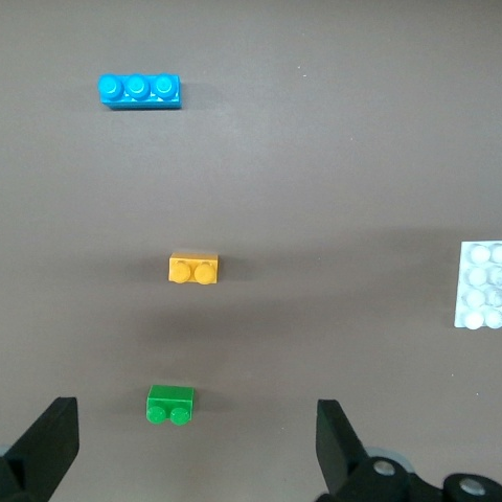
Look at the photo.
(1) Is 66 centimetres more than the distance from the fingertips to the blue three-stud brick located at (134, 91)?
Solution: Yes
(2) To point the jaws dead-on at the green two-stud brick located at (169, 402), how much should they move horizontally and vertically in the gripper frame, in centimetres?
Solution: Left 6.7 centimetres and down 17.7 centimetres
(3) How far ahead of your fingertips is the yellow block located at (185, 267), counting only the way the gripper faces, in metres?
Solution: Roughly 0.357 metres
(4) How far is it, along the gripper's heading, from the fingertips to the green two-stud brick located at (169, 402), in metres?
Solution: Roughly 0.386 metres
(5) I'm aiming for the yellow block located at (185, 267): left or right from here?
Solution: Left
